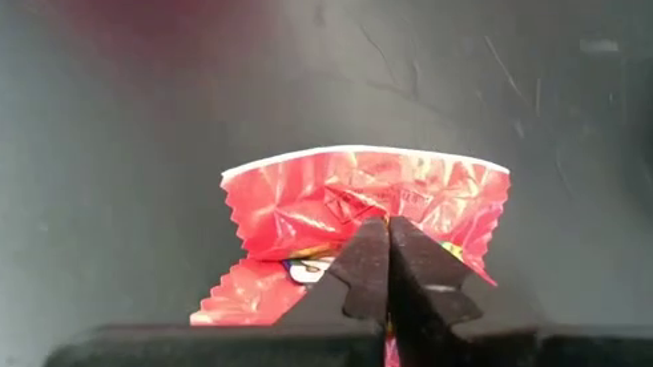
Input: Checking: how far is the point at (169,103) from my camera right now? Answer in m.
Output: 0.154 m from the camera.
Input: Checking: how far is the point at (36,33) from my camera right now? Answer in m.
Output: 0.160 m from the camera.
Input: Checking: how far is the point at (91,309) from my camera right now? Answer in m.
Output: 0.148 m from the camera.
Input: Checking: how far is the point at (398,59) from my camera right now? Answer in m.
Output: 0.150 m from the camera.
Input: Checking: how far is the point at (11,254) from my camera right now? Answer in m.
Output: 0.151 m from the camera.
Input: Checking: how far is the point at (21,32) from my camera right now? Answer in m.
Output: 0.161 m from the camera.
